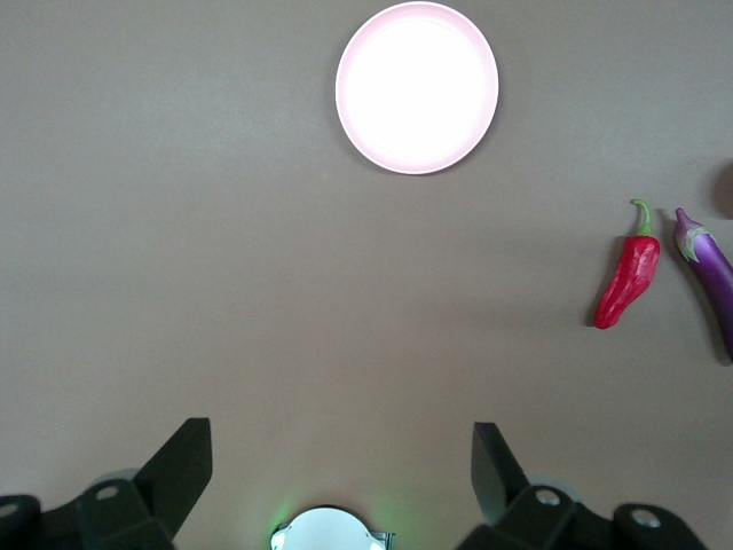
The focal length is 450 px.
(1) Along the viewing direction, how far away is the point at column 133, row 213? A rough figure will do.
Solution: ~62 cm
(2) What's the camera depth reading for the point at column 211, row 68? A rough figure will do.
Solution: ~57 cm
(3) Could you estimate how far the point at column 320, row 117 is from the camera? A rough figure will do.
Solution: ~58 cm
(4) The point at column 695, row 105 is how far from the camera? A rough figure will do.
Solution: ~55 cm
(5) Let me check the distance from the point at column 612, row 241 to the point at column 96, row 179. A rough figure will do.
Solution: ~71 cm
